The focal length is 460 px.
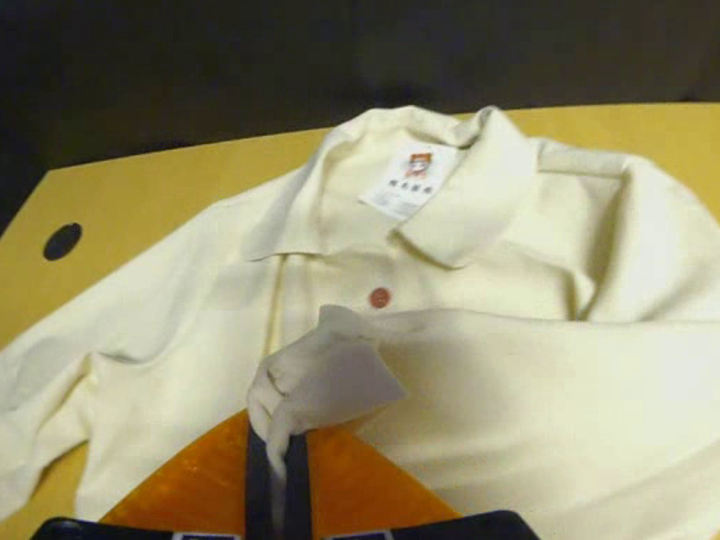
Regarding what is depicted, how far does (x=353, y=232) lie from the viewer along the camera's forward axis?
1.023 ft

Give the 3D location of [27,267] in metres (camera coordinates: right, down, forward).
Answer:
(-0.349, 0.007, 0.380)

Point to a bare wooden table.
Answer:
(710, 168)

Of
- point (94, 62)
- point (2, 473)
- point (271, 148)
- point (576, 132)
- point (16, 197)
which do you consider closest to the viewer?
point (2, 473)

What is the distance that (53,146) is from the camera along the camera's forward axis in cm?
40.0

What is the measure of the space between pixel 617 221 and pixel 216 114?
1.143 ft

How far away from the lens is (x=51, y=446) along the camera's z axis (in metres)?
0.242

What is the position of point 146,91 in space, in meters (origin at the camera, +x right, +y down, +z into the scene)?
(-0.186, -0.179, 0.335)

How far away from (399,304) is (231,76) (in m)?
0.248

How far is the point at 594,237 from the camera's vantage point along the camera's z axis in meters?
0.252

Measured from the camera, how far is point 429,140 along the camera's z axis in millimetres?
365

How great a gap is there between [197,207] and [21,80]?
22.7cm

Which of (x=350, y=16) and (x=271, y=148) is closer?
(x=350, y=16)

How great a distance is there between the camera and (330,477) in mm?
106

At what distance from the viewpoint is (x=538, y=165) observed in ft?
1.033

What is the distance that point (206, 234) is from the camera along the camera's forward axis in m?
0.332

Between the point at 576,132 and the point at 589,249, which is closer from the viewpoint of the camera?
the point at 589,249

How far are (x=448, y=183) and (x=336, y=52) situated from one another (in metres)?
0.144
